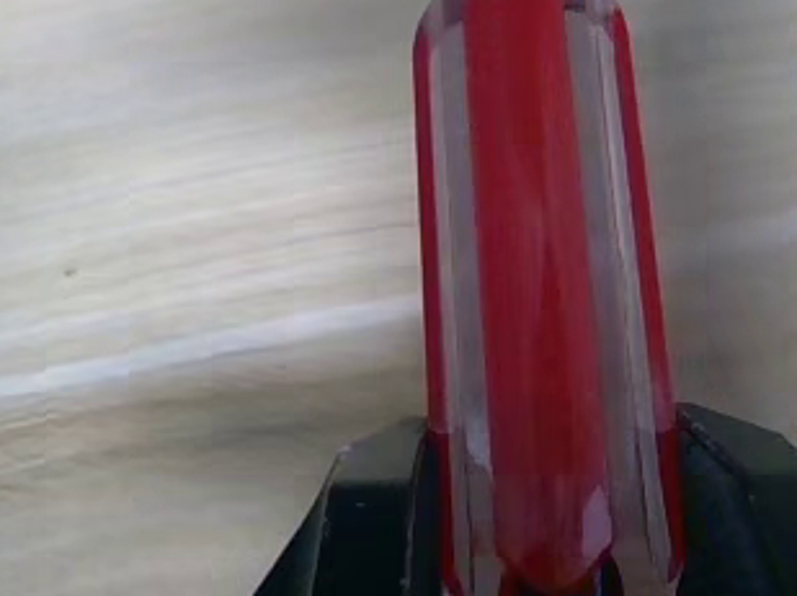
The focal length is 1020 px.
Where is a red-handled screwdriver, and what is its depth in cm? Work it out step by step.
Position in the image: (542, 403)
Edges: (430, 430), (674, 409)
Apparent span = √((674 − 430)² + (430 − 409)²) = 245 px
Physical span ≈ 2.3 cm
Depth = focal length × physical span / apparent span = 1020 × 2.3 / 245 = 9.6 cm
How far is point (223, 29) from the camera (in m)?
0.148
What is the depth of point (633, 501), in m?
0.089
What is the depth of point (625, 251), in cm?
9.6
